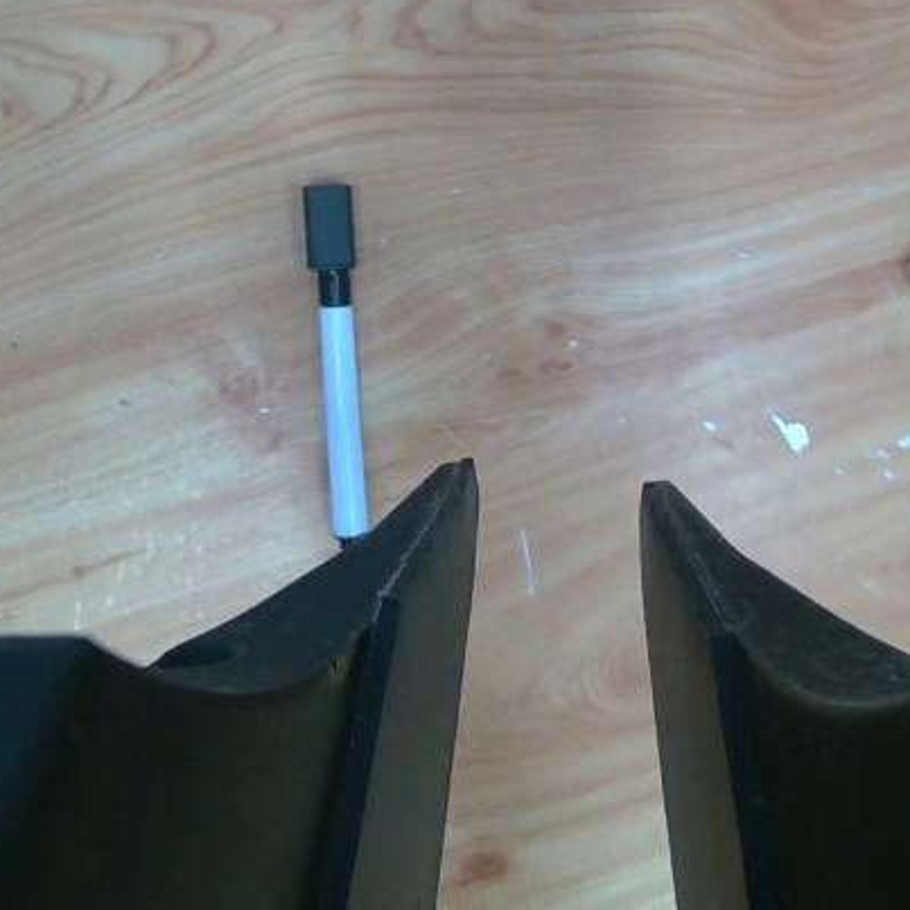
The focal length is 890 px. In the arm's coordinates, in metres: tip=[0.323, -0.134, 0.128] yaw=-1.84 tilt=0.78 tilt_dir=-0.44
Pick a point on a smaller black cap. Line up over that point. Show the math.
Smaller black cap: at (326, 199)
Where the gripper would land: (494, 396)
Error right in the picture ~ -0.047 m
Error up in the picture ~ 0.055 m
Picture right, in the arm's axes = (cos(yaw), sin(yaw)) = (cos(-1.84), sin(-1.84)) = (-0.266, -0.964)
Picture up, in the arm's axes = (-sin(yaw), cos(yaw)) = (0.964, -0.266)
Move = error right * picture right + error up * picture up = -0.047 * (-0.266, -0.964) + 0.055 * (0.964, -0.266) = (0.066, 0.031) m
New position = tip + move = (0.323, -0.134) + (0.066, 0.031) = (0.389, -0.103) m
Distance to move = sqrt(0.066**2 + 0.031**2) = 0.073 m
Lined up before moving (within 0.02 m)? 0.073 >= 0.02, so no
